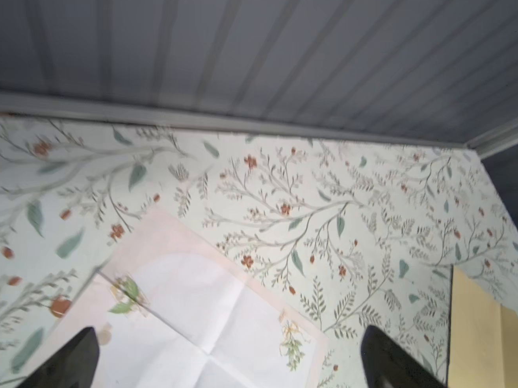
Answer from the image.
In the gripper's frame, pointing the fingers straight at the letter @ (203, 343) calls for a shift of 0.022 metres to the left and 0.153 metres down.
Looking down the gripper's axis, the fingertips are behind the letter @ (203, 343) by 0.108 metres.
